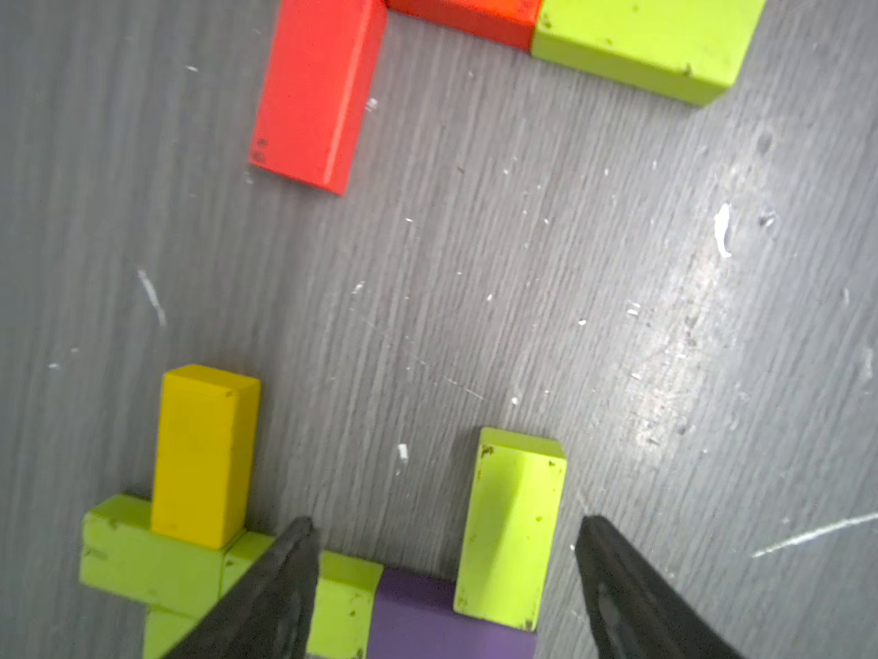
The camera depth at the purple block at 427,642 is 14.1cm.
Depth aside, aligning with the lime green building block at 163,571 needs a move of 11.1cm left and 6.0cm down.
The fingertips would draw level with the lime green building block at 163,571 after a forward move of 3.0cm.
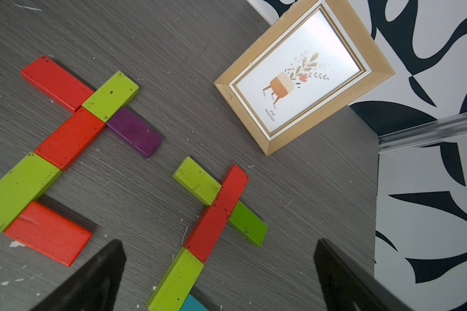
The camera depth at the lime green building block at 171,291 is 20.6cm.
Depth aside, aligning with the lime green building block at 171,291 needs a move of 5.4cm left and 14.0cm down.
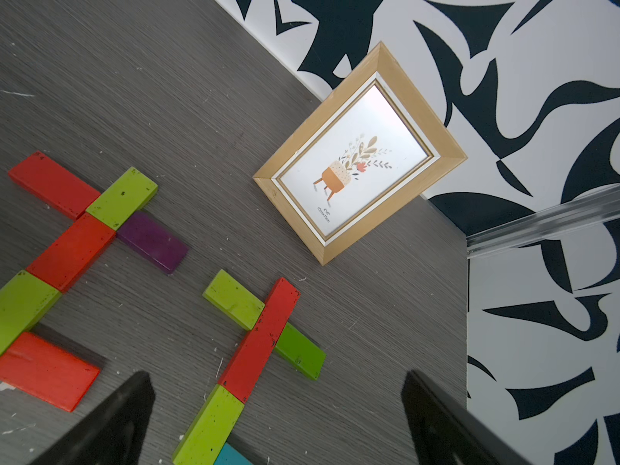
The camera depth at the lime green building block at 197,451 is 21.0cm.
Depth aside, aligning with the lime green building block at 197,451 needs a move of 7.0cm left and 15.2cm down.
